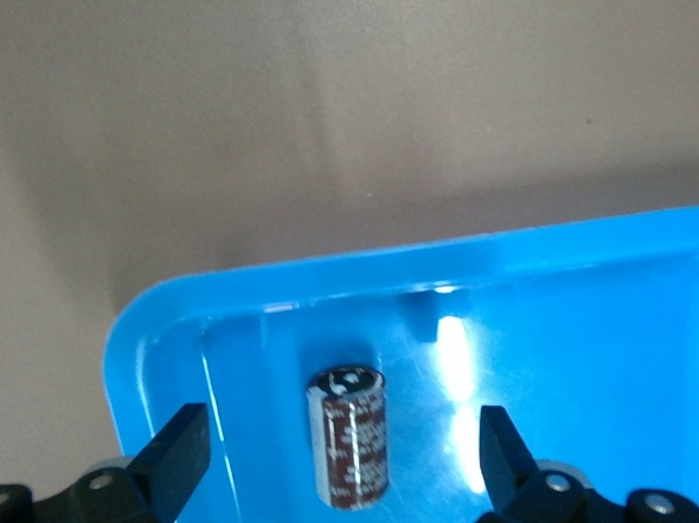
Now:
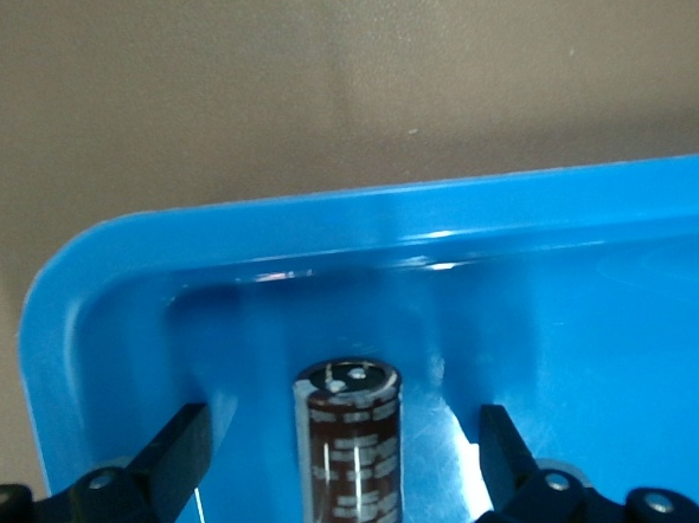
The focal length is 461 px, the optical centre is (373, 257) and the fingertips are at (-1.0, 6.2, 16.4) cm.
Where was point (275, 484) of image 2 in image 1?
[291, 462]
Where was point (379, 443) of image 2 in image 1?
[375, 428]
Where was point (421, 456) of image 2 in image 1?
[398, 436]
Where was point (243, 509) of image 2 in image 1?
[268, 481]
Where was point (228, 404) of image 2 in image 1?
[252, 404]
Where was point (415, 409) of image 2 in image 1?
[394, 402]
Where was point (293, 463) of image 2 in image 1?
[307, 446]
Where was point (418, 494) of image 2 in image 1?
[396, 463]
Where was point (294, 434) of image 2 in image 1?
[307, 425]
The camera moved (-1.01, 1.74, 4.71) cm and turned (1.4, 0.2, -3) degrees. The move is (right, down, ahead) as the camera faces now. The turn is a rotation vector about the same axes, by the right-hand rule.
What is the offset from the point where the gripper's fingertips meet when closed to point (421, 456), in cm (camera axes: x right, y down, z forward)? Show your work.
Match in image 1: (398, 436)
Lens distortion: small
Without the rotation = (398, 436) rotated by (-1.4, -0.2, 3) degrees = (387, 450)
Parallax in x = 387 - 421 = -34 px
Pixels from centre = 387 - 373 = 14 px
Depth = (focal length * move right - pixels from centre * move ahead) / parallax = (461 * (-1.01) - 14 * 4.71) / (-34) = (-465.61 - 65.94) / (-34) = -531.55 / (-34) = 15.6 cm
Right of the camera = (x - centre x) * depth / focal length = (421 - 373) * 15.6 / 461 = 1.6 cm
Down from the camera = (y - centre y) * depth / focal length = (456 - 257) * 15.6 / 461 = 6.7 cm
Offset = (right, down, depth) - fingertips = (1.6, 6.7, 15.6) - (-1.0, 6.2, 16.4) = (2.6, 0.5, -0.8) cm
Between the fingers? maybe
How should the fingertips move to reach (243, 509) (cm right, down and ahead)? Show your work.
Match in image 1: (268, 481)
Lens distortion: small
Without the rotation = (268, 481) rotated by (-1.4, -0.2, 3) degrees = (253, 489)
Parallax in y = 489 - 509 = -20 px
Pixels from centre = 489 - 257 = 232 px
Depth = (focal length * move down - pixels from centre * move ahead) / parallax = (461 * 1.74 - 232 * 4.71) / (-20) = (802.14 - 1092.72) / (-20) = -290.58 / (-20) = 14.5 cm
Right of the camera = (x - centre x) * depth / focal length = (243 - 373) * 14.5 / 461 = -4.1 cm
Down from the camera = (y - centre y) * depth / focal length = (509 - 257) * 14.5 / 461 = 7.9 cm
Offset = (right, down, depth) - fingertips = (-4.1, 7.9, 14.5) - (-1.0, 6.2, 16.4) = (-3.1, 1.7, -1.9) cm
Between the fingers? maybe
